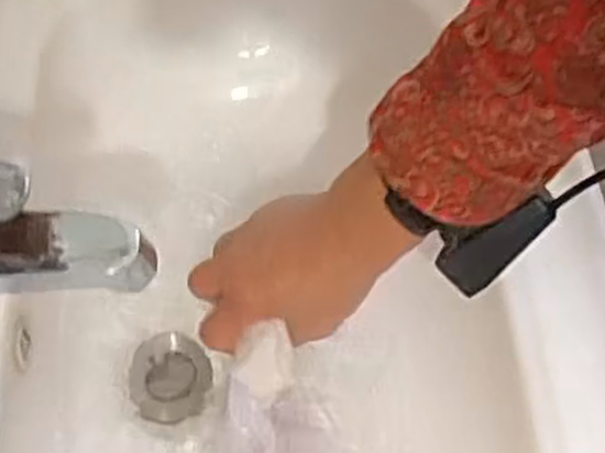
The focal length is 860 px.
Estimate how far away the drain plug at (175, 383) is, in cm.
59.7
